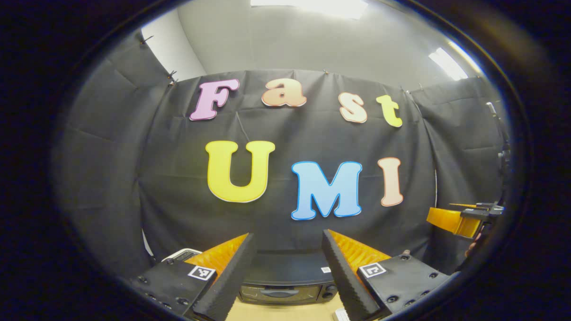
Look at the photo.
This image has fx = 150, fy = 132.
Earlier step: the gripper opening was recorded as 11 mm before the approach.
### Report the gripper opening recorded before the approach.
11 mm

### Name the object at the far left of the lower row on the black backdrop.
It is a yellow cutout letter U.

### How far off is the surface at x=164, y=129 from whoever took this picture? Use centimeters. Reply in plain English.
I'd estimate 72.1cm.

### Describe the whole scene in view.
A wide fisheye view shows a black fabric backdrop with colorful cutout letters spelling "Fast UMI". Two gripper fingers with orange and black parts and small printed markers reach in from the bottom, and a dark device sits between them. Bright ceiling lights are visible above, and another orange and black piece sticks in from the right.

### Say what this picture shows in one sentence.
A gripper with orange and black fingers faces a black curtain decorated with colorful letters that read "Fast UMI".

